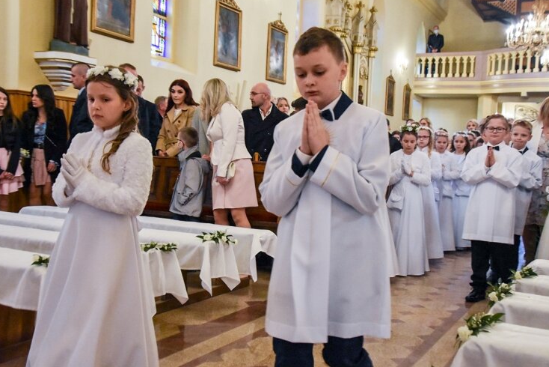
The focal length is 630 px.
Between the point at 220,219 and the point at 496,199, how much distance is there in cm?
269

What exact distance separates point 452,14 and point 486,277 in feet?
74.9

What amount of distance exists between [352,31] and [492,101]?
314 inches

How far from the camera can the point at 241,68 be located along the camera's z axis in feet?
40.8

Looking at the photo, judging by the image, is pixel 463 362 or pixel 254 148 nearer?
pixel 463 362

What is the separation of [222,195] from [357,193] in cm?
412

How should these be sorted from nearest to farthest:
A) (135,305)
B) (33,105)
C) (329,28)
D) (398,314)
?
(135,305) → (398,314) → (33,105) → (329,28)

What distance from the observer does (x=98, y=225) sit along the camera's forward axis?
2.84 metres

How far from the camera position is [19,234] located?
465cm

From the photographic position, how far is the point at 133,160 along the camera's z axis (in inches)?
114

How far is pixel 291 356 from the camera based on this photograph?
2.26 meters

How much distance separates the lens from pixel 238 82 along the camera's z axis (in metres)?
12.4

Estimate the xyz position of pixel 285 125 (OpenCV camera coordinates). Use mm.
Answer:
(43, -232, 2510)

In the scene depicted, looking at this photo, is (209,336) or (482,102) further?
(482,102)

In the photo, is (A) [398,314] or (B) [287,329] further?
(A) [398,314]

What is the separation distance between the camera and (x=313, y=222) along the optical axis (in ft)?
7.44

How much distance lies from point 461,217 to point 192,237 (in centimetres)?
577

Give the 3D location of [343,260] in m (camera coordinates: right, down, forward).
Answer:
(0.25, 0.28, 2.27)

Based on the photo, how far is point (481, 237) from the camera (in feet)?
19.2

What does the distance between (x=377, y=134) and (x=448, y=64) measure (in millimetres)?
23549

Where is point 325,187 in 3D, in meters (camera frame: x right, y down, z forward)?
(0.18, 0.01, 2.24)

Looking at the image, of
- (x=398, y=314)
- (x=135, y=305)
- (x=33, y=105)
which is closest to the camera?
(x=135, y=305)

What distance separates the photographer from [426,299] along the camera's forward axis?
5944 millimetres
